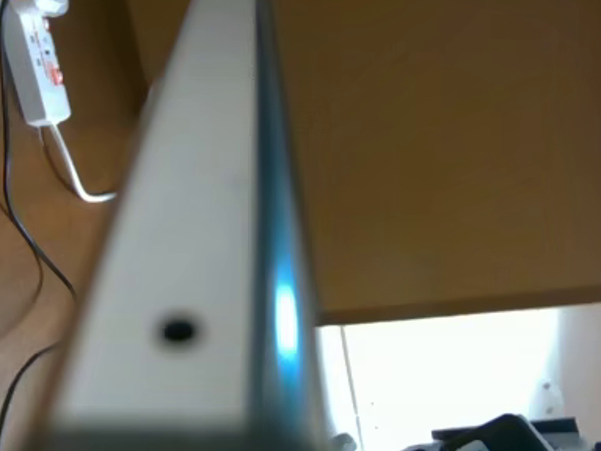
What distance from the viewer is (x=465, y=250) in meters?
0.886

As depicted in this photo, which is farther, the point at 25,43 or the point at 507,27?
the point at 507,27

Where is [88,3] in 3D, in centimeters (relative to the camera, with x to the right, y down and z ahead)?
(-29.6, -30.9, 68.4)

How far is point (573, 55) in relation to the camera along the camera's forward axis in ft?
2.662

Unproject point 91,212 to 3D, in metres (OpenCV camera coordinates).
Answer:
(-0.252, -0.015, 0.592)

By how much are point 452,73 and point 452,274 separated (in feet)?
1.074

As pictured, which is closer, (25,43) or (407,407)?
(25,43)

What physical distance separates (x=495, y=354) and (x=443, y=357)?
26.0cm

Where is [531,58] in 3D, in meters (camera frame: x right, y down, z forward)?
(0.345, -0.251, 0.816)

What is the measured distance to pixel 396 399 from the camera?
296.5cm

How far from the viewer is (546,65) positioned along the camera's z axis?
2.678 ft

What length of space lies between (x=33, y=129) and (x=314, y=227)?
1.675 ft

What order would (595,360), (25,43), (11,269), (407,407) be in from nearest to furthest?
(11,269) → (25,43) → (595,360) → (407,407)

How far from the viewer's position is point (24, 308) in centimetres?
43.3

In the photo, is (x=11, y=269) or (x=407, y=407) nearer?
(x=11, y=269)

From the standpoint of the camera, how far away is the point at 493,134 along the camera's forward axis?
843mm

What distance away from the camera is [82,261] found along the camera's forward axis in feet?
1.808

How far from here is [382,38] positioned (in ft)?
2.701

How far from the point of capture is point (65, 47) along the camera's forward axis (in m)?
0.594

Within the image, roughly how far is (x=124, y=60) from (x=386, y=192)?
1.566 feet

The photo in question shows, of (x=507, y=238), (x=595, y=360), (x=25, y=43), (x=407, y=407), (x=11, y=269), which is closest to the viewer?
(x=11, y=269)

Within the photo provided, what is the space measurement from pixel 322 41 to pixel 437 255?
0.400 metres

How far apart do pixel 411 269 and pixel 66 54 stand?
2.071 feet
